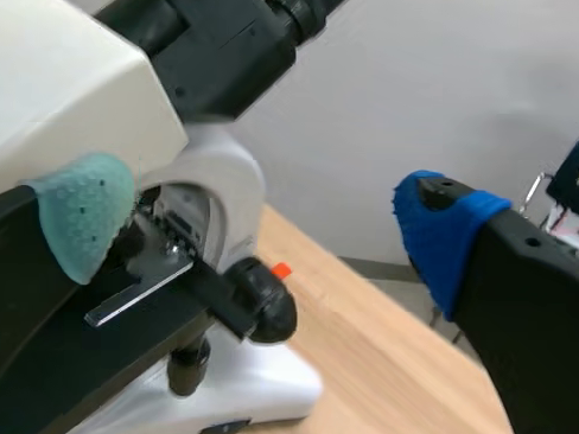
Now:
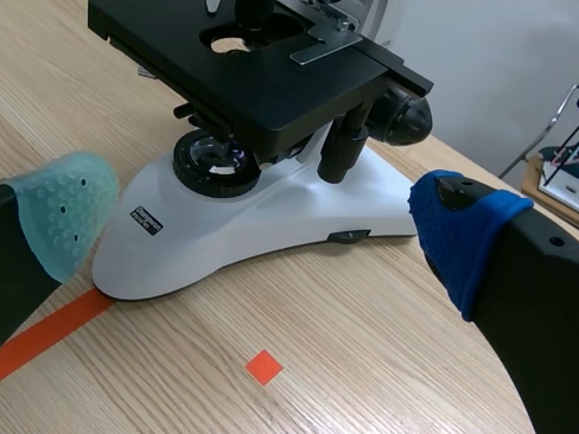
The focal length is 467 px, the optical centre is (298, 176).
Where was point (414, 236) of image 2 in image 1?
[307, 416]
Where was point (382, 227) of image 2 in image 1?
[266, 413]
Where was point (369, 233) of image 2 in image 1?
[250, 422]
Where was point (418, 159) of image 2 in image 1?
[333, 306]
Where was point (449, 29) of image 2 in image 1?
[413, 117]
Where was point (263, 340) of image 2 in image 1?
out of view
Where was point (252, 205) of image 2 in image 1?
[91, 426]
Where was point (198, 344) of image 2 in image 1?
out of view
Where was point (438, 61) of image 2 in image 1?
[405, 147]
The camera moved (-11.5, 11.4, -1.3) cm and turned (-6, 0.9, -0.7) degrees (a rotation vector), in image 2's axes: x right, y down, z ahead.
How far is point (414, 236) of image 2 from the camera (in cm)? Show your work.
Same point in image 1: (307, 416)
Lens distortion: small
With the camera's turn undone = (307, 416) rotated by (6, -0.9, 0.7) degrees = (297, 357)
Shift in y = 357 - 236 = 121 px
Pixels from centre = 357 - 176 = 181 px
Depth = (focal length * move down - pixels from centre * move ahead) / shift = (467 * 11.4 - 181 * (-1.3)) / 121 = (5323.8 - (-235.3)) / 121 = 5559.1 / 121 = 45.9 cm
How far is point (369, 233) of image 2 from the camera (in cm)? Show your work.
Same point in image 1: (250, 422)
Lens distortion: small
With the camera's turn undone = (250, 422) rotated by (6, -0.9, 0.7) degrees = (242, 362)
Shift in y = 362 - 233 = 129 px
Pixels from centre = 362 - 176 = 186 px
Depth = (focal length * move down - pixels from centre * move ahead) / shift = (467 * 11.4 - 186 * (-1.3)) / 129 = (5323.8 - (-241.8)) / 129 = 5565.6 / 129 = 43.1 cm
